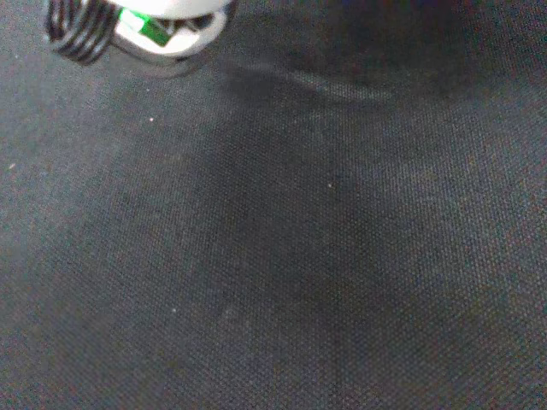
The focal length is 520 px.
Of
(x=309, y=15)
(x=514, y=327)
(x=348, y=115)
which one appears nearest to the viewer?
(x=514, y=327)

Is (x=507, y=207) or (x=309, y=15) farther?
(x=309, y=15)

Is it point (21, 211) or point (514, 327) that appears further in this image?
point (21, 211)

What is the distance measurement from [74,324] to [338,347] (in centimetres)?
5.7

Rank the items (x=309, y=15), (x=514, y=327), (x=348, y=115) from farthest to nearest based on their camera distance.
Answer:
(x=309, y=15) > (x=348, y=115) > (x=514, y=327)

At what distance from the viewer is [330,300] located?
0.105 metres

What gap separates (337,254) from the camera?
4.34 inches

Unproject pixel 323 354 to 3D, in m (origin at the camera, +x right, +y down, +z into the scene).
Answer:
(0.009, 0.028, 0.100)

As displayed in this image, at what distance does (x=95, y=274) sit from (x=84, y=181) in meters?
0.028

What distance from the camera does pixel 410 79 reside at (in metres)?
0.132

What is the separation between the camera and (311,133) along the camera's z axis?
0.424 ft

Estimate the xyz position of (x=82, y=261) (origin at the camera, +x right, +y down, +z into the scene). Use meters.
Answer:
(-0.045, 0.013, 0.122)

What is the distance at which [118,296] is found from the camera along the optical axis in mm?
115

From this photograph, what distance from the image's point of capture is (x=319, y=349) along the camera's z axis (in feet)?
0.329

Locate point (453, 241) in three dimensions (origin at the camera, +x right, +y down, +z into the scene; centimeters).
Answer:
(3.6, 0.7, 10.7)

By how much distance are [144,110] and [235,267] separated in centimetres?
5.8

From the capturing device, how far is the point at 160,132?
0.140m

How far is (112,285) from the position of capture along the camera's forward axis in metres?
0.117

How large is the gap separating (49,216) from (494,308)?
104mm

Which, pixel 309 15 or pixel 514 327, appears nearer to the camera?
pixel 514 327

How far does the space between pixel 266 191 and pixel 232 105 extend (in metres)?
0.031

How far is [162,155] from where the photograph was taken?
0.135 meters
